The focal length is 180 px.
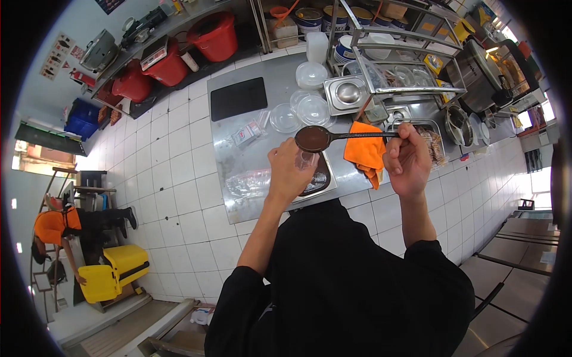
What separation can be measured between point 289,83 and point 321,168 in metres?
0.420

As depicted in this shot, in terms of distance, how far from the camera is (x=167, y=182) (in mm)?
1659

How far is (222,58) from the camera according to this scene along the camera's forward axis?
146.4 centimetres

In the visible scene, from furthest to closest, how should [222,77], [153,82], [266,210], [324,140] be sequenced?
[153,82]
[222,77]
[266,210]
[324,140]

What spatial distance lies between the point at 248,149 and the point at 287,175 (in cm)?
41.2

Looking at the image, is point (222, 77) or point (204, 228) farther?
point (204, 228)

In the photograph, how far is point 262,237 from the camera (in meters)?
0.379

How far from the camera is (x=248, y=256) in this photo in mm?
396

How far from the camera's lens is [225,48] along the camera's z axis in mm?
1388

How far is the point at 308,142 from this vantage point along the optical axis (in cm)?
25.1

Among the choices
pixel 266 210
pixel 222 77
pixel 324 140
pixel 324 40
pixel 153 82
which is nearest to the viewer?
pixel 324 140

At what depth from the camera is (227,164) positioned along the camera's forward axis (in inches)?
27.74

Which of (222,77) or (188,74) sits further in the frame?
(188,74)

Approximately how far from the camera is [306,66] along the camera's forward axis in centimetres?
67.8

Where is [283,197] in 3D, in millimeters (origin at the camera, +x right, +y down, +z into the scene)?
(-3, 28, 353)

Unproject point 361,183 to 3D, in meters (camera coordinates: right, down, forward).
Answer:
(0.294, 0.001, 0.668)

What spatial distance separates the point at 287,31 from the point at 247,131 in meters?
1.534

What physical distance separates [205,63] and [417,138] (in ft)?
6.986

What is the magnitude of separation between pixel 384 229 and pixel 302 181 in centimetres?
146.2

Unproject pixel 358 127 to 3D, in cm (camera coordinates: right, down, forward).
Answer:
(28.0, -21.5, 64.1)

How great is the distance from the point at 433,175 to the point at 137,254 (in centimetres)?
346.8

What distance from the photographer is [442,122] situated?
2.190 ft
